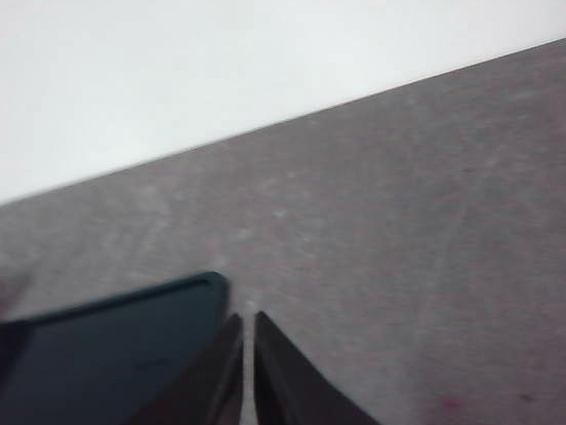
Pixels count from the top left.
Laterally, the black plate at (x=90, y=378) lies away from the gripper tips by 121 millimeters left.
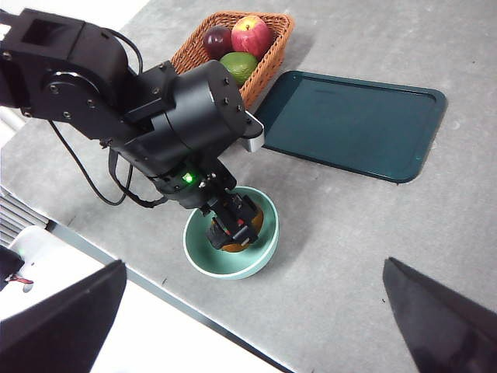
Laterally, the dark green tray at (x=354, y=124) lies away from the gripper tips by 146 millimeters right.
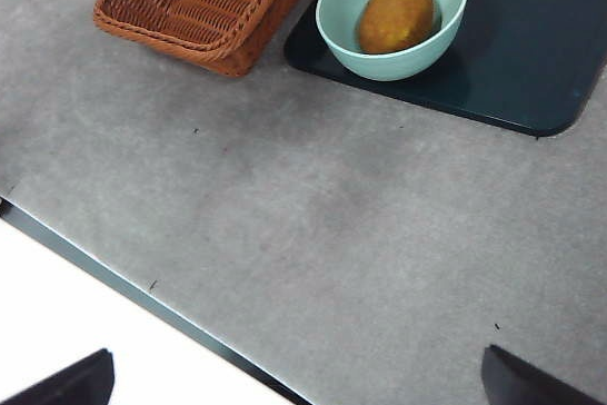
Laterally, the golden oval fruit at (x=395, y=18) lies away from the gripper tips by 78 millimeters right.
